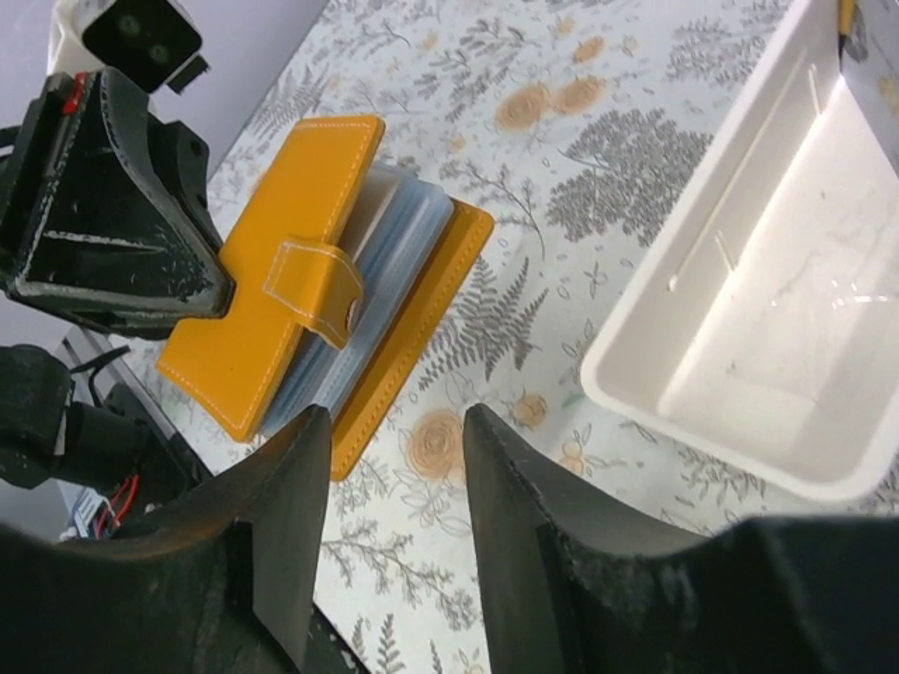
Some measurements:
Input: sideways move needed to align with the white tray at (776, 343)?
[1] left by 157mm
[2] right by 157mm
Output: 2
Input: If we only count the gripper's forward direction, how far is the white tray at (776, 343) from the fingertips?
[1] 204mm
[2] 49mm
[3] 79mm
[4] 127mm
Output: 3
